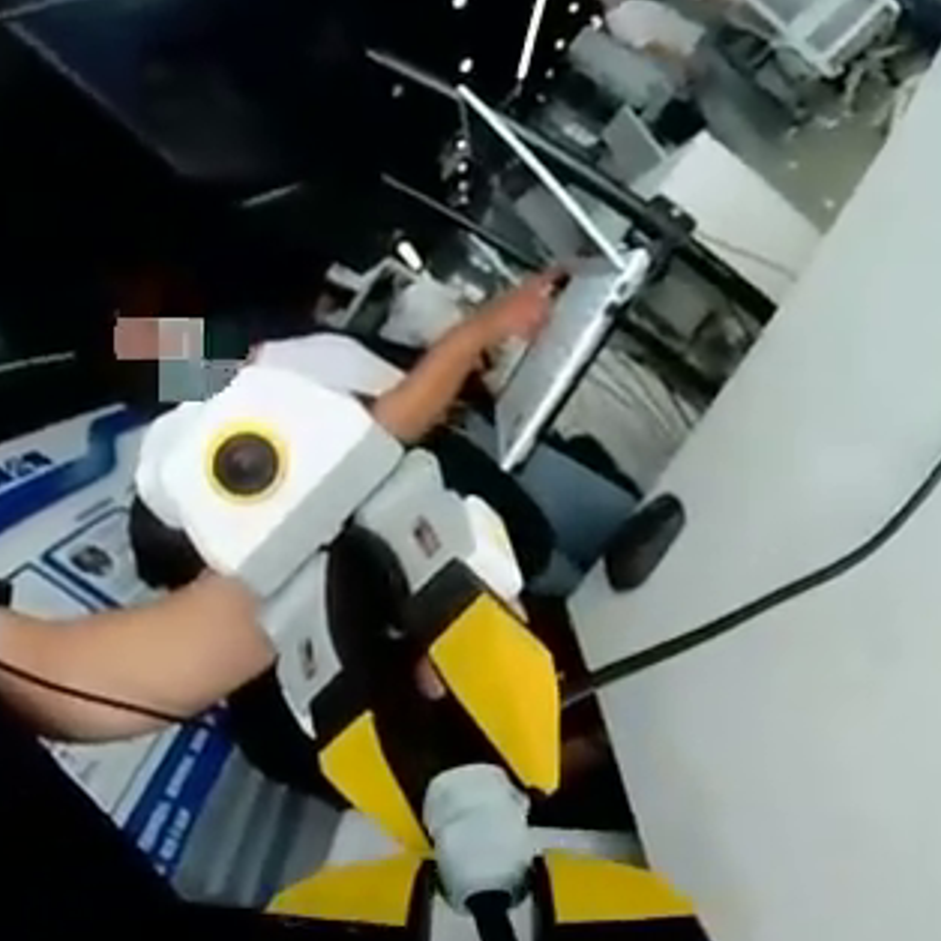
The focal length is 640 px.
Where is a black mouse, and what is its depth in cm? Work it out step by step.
Location: (645, 537)
Opposite edges: (612, 583), (672, 497)
Span in pixels = √((672 - 612)² + (583 - 497)²) = 105 px
Real span ≈ 9.2 cm
Depth = focal length · real span / span in pixels = 640 · 9.2 / 105 = 56.1 cm
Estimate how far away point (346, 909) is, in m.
0.083
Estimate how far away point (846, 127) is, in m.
2.319
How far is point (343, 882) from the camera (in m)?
0.092
